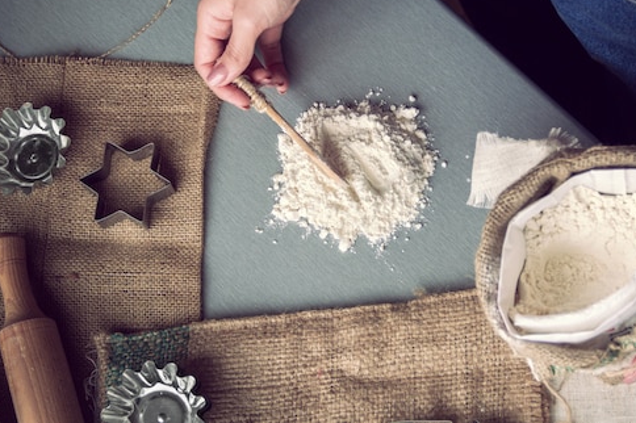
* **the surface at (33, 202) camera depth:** 101.8 cm
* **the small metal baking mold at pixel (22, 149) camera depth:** 101.8 cm
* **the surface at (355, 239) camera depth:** 99.0 cm
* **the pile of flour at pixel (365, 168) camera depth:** 99.9 cm
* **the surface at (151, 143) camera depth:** 100.7 cm
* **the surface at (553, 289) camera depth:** 86.6 cm
